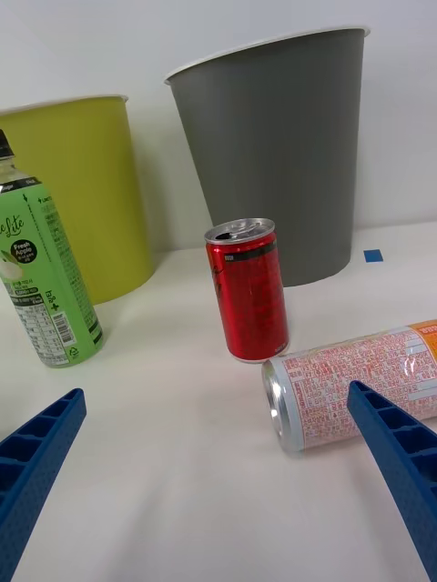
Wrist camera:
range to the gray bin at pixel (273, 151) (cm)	33
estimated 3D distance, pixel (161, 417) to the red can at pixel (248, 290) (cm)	11
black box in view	0
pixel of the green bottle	(41, 273)
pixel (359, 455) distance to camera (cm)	20
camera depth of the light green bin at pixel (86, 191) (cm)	39
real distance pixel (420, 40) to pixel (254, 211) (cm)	29
